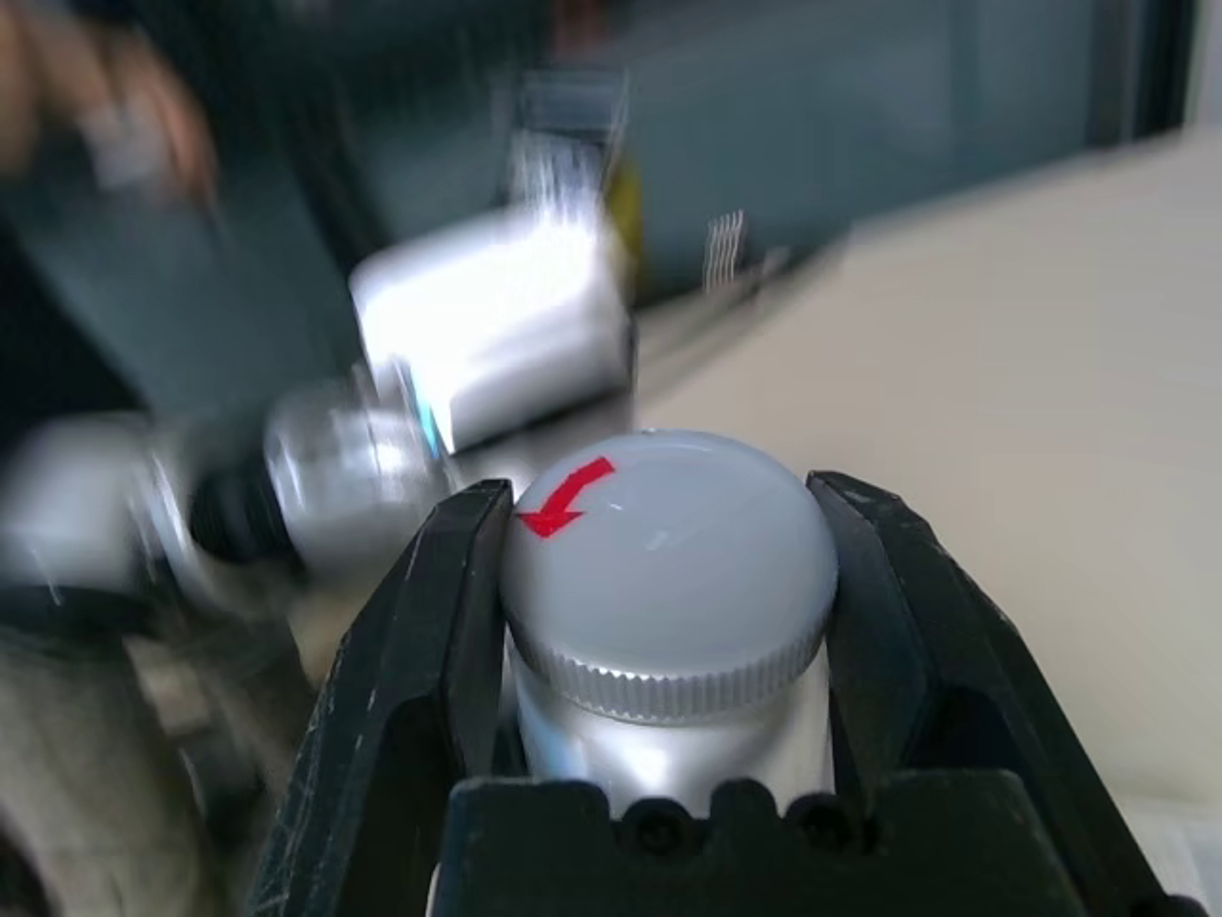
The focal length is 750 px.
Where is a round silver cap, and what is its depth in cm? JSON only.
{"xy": [669, 543], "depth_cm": 10.7}
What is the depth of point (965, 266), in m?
0.589
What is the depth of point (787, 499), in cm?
11.3
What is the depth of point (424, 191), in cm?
103.4
